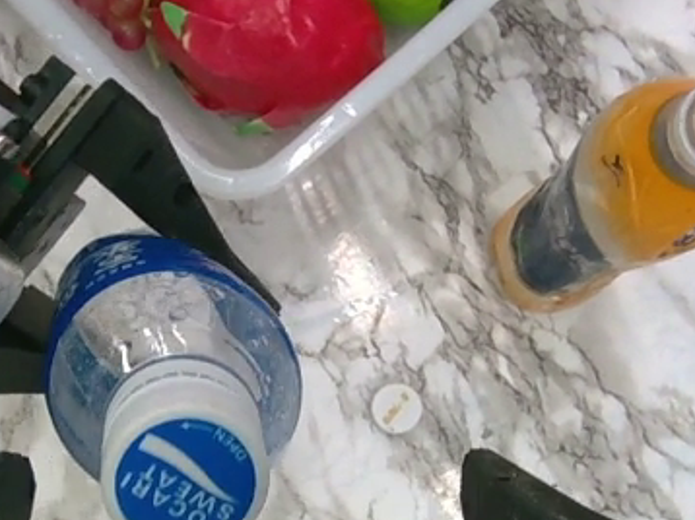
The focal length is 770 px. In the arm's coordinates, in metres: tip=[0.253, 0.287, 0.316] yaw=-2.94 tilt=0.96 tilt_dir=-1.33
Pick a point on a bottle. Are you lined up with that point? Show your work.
Bottle: at (173, 367)
Going straight down, the gripper lands at: (243, 467)
Gap right in the image ≈ -0.013 m
Gap up in the image ≈ 0.019 m
Image right, in the arm's axes = (cos(yaw), sin(yaw)) = (cos(-2.94), sin(-2.94)) = (-0.980, -0.200)
Image up, in the arm's axes = (-sin(yaw), cos(yaw)) = (0.200, -0.980)
Move = gap right · image right + gap up · image up = -0.013 · (-0.980, -0.200) + 0.019 · (0.200, -0.980) = (0.017, -0.016) m
Goal = tip + move = (0.253, 0.287) + (0.017, -0.016) = (0.270, 0.271) m
Distance to move = √(0.017² + (-0.016)²) = 0.023 m
Lined up (within 0.02 m)? 0.023 ≥ 0.02, so no
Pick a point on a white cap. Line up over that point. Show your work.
White cap: at (185, 464)
Going straight down, the gripper lands at: (243, 467)
Gap right in the image ≈ -0.009 m
Gap up in the image ≈ 0.002 m
Image right, in the arm's axes = (cos(yaw), sin(yaw)) = (cos(-2.94), sin(-2.94)) = (-0.980, -0.200)
Image up, in the arm's axes = (-sin(yaw), cos(yaw)) = (0.200, -0.980)
Move = gap right · image right + gap up · image up = -0.009 · (-0.980, -0.200) + 0.002 · (0.200, -0.980) = (0.009, 0.000) m
Goal = tip + move = (0.253, 0.287) + (0.009, 0.000) = (0.262, 0.287) m
Distance to move = √(0.009² + 0.000²) = 0.009 m
Already lined up (within 0.02 m)? 0.009 < 0.02, so yes
